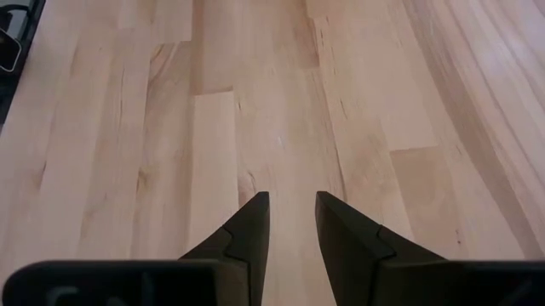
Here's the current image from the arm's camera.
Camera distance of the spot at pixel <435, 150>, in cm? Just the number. 24.7
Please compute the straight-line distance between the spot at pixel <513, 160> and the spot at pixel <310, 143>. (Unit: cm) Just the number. 17.8
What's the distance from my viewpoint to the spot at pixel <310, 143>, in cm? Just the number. 25.4
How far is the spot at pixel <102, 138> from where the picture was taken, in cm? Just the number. 26.5
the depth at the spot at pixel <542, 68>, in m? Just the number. 0.275
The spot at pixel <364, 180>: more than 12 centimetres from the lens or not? yep
